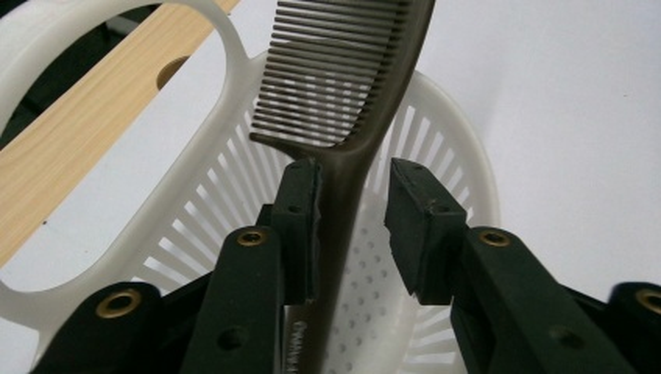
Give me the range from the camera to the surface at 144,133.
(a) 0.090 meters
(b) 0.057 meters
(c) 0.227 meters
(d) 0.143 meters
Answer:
(c)
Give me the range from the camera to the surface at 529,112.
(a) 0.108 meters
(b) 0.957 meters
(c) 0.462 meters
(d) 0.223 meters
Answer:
(d)
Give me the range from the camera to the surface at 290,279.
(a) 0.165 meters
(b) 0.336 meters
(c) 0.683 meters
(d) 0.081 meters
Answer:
(d)
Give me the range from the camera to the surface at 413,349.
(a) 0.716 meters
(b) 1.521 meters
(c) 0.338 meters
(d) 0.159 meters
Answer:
(d)
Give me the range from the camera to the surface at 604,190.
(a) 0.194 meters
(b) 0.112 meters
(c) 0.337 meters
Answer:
(a)
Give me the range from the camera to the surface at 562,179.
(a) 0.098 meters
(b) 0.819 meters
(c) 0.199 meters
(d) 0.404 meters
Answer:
(c)
